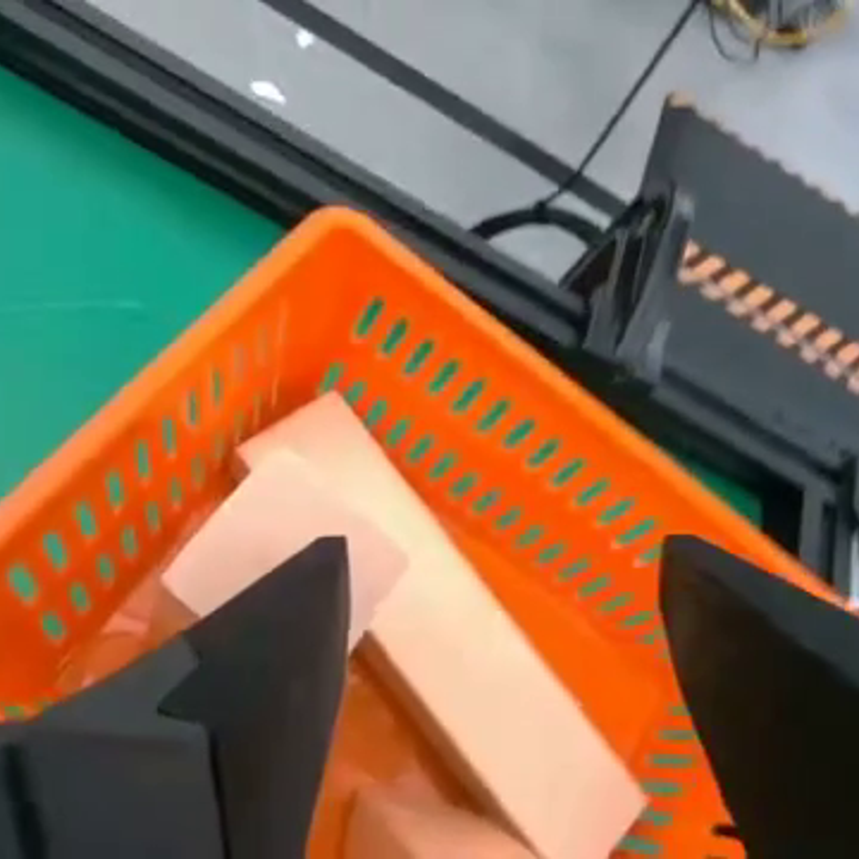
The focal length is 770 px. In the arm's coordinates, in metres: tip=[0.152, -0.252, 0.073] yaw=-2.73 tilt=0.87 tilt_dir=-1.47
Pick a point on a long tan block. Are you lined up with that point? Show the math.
Long tan block: pixel (425, 633)
Going straight down, the gripper lands at: (374, 642)
Error right in the image: about 0.012 m
Error up in the image: about 0.002 m
Image right, in the arm's axes = (cos(yaw), sin(yaw)) = (cos(-2.73), sin(-2.73)) = (-0.916, -0.400)
Image up, in the arm's axes = (-sin(yaw), cos(yaw)) = (0.400, -0.916)
Move = error right * image right + error up * image up = 0.012 * (-0.916, -0.400) + 0.002 * (0.400, -0.916) = (-0.010, -0.007) m
Target = tip + move = (0.152, -0.252) + (-0.010, -0.007) = (0.142, -0.259) m
Distance to move = sqrt((-0.010)^2 + (-0.007)^2) = 0.012 m
Lined up (within 0.02 m)? 0.012 < 0.02, so yes
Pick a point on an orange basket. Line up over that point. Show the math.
Orange basket: pixel (139, 538)
Going straight down, the gripper lands at: (374, 642)
Error right in the image: about -0.050 m
Error up in the image: about 0.016 m
Image right, in the arm's axes = (cos(yaw), sin(yaw)) = (cos(-2.73), sin(-2.73)) = (-0.916, -0.400)
Image up, in the arm's axes = (-sin(yaw), cos(yaw)) = (0.400, -0.916)
Move = error right * image right + error up * image up = -0.050 * (-0.916, -0.400) + 0.016 * (0.400, -0.916) = (0.052, 0.005) m
Target = tip + move = (0.152, -0.252) + (0.052, 0.005) = (0.204, -0.247) m
Distance to move = sqrt(0.052^2 + 0.005^2) = 0.052 m
Already lined up (within 0.02 m)? 0.052 >= 0.02, so no
